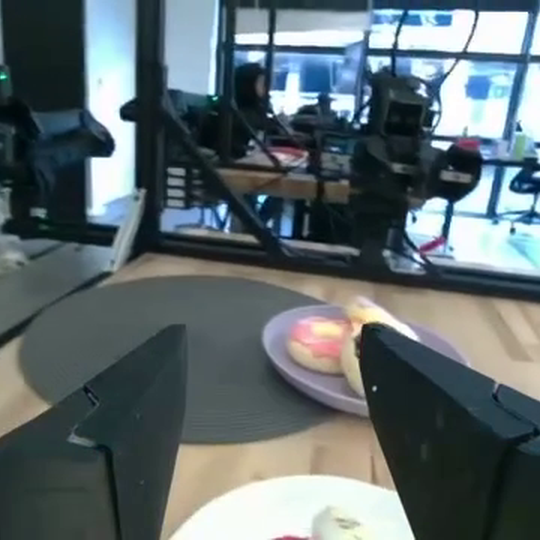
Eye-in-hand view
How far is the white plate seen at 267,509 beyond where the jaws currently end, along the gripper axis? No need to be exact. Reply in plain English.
The remaining forward travel before the fingers are even with the white plate seen at 267,509 is 13 cm.
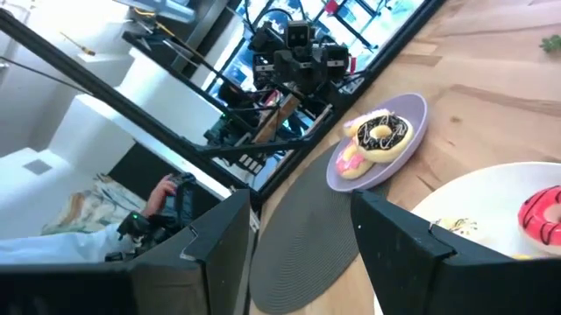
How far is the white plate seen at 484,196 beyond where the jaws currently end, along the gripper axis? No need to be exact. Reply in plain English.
The remaining forward travel before the fingers are even with the white plate seen at 484,196 is 13 cm.
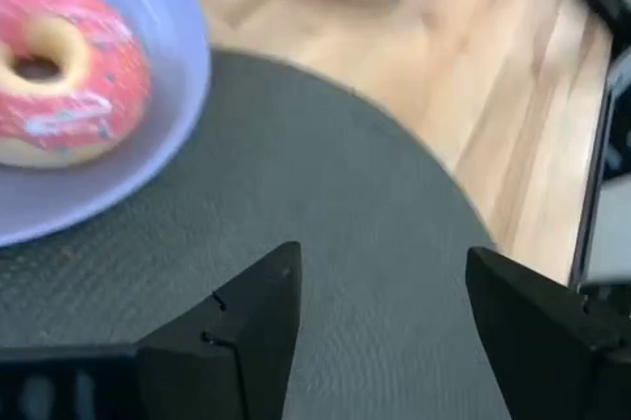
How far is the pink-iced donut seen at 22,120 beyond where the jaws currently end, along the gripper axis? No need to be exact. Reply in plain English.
The remaining forward travel before the fingers are even with the pink-iced donut seen at 22,120 is 6 cm.
